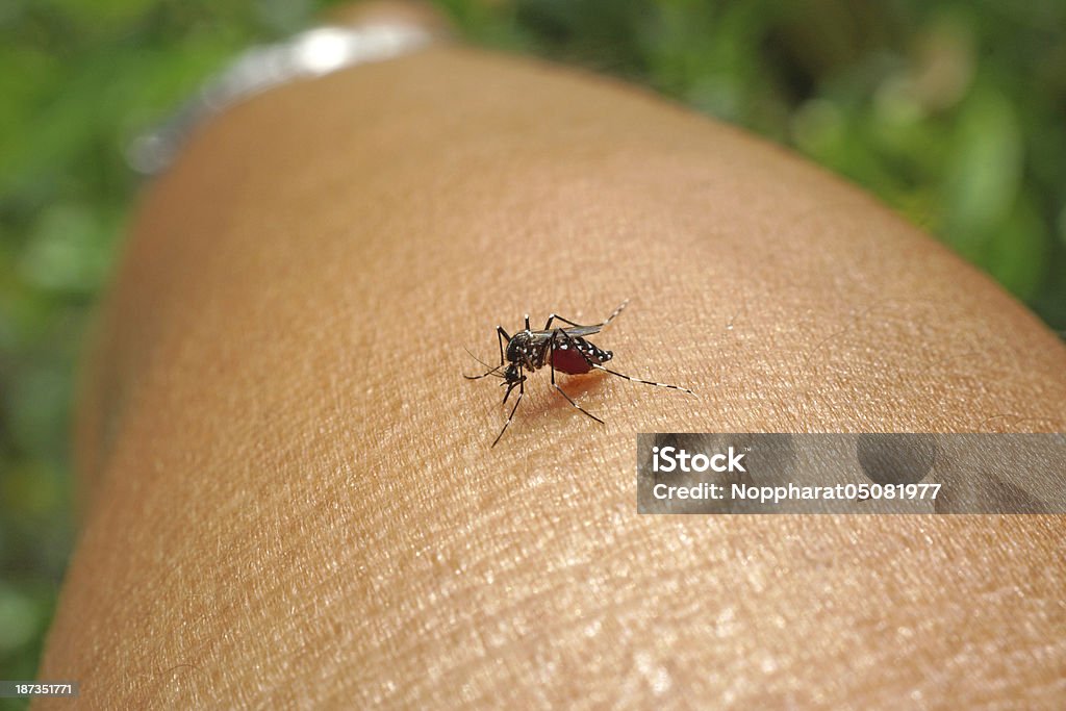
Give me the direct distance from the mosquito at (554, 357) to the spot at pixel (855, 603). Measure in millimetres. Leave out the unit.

20

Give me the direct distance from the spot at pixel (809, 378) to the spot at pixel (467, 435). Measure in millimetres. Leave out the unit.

15

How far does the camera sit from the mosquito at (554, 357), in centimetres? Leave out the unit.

5.5

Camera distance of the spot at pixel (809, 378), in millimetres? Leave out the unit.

49

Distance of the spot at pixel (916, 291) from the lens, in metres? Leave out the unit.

0.055

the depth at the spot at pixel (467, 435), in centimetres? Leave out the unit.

5.0

